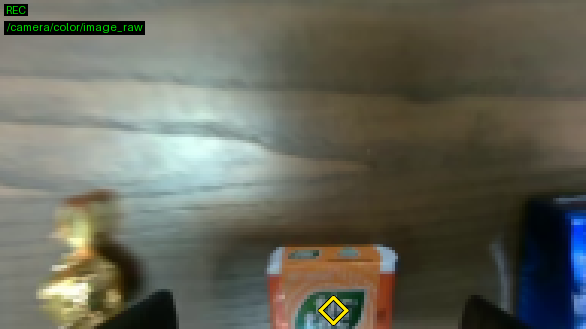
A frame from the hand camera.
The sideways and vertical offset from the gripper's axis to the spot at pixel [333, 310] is 0.2 inches right and 0.1 inches up.
